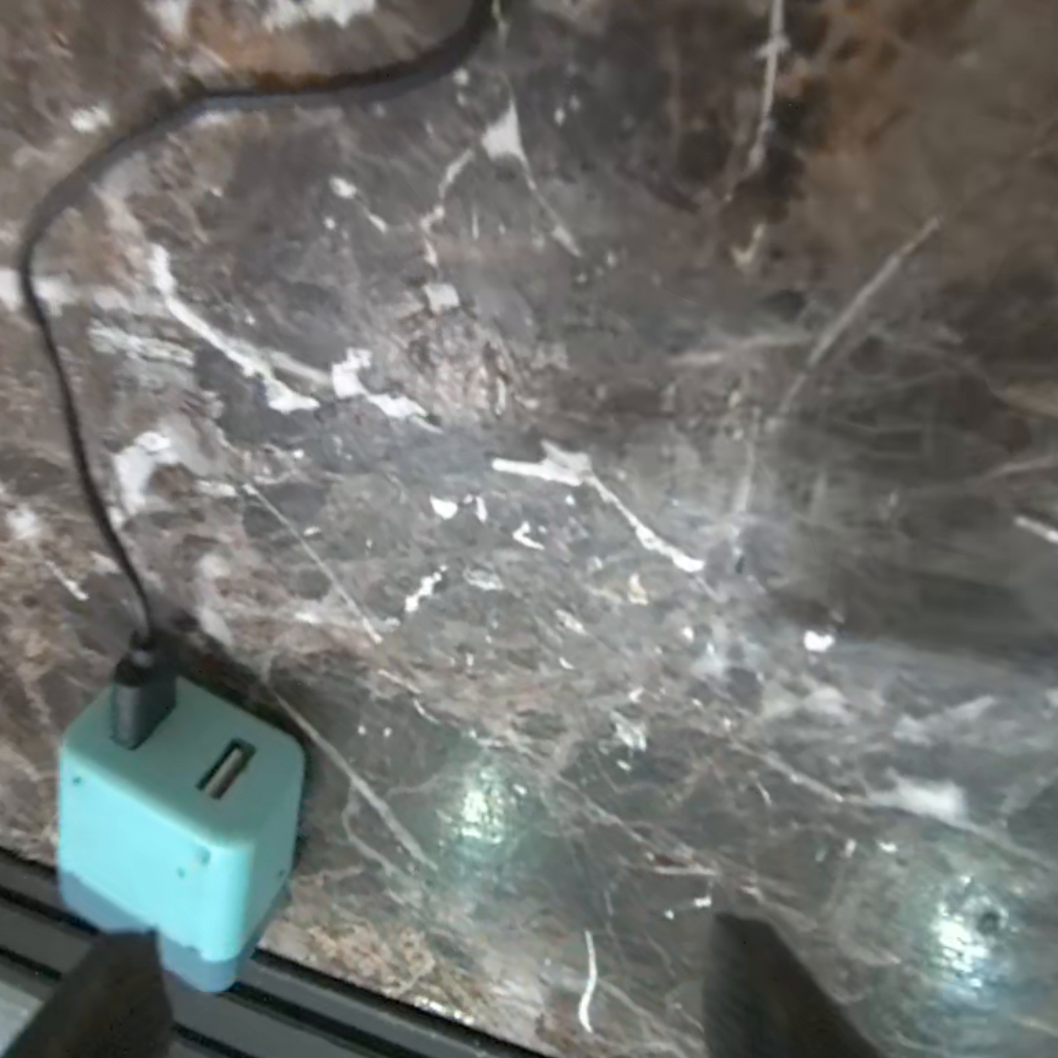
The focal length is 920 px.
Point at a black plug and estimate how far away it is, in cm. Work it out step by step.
Location: (140, 690)
Edge pixels: (140, 745), (147, 632)
Size in pixels = sqrt((147 - 140)^2 + (745 - 632)^2) = 113 px
Actual size ≈ 2.0 cm
Depth = focal length * actual size / size in pixels = 920 * 2.0 / 113 = 16.3 cm
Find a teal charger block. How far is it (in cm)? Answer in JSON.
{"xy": [177, 835], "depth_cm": 15.8}
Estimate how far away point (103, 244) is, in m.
0.141
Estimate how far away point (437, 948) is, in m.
0.187
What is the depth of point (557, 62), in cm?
10.3
